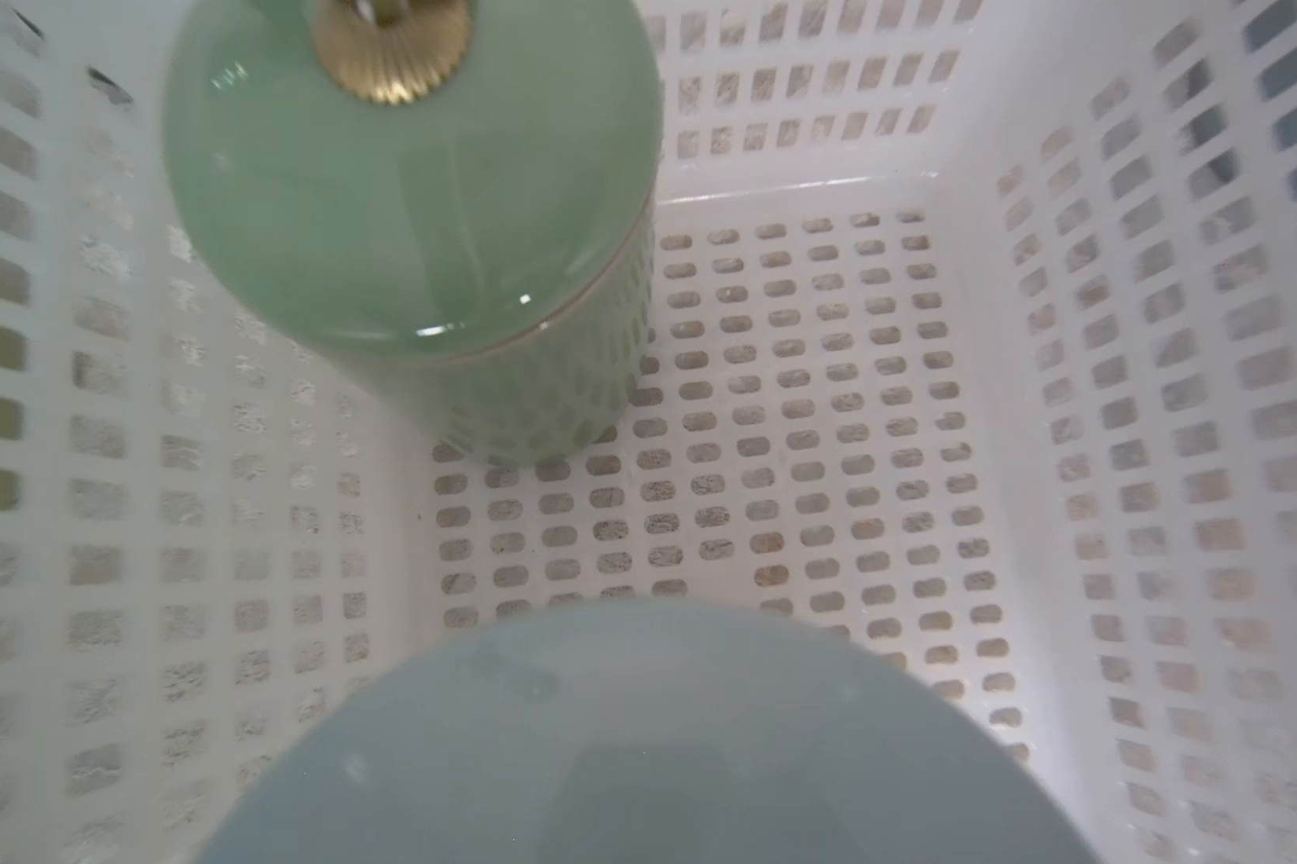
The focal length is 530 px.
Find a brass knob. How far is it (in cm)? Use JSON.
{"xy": [389, 47], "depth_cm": 6.9}
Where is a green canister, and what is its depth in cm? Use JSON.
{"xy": [415, 151], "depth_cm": 7.1}
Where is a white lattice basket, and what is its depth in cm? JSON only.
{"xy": [1028, 417], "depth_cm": 15.9}
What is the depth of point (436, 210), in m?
0.072
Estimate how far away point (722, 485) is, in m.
0.157
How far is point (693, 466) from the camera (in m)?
0.158
